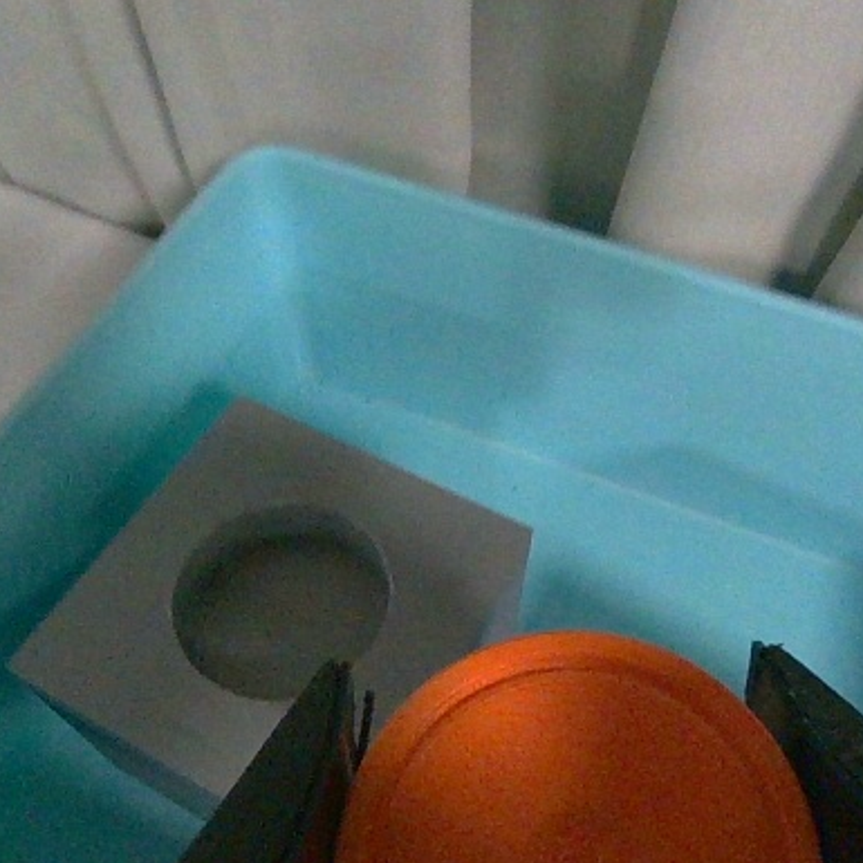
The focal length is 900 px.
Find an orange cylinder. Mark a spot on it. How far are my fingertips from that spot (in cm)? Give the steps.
Where the fingertips would meet: at (512, 674), depth ≈ 10.0 cm
Orange cylinder: at (581, 834), depth ≈ 8.1 cm
Forward = object depth − fingertip depth = 8.1 − 10.0 = -1.9 cm
Right of the fingertips ≈ 0.5 cm
Down from the fingertips ≈ 1.0 cm
Total distance = √(forward² + right² + down²) = √((-1.9)² + 0.5² + 1.0²) = 2.2 cm
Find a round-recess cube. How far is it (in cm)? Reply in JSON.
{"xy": [274, 608], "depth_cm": 21.6}
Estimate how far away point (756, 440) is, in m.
0.282
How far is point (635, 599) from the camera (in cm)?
30.2
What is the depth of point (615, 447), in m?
0.311
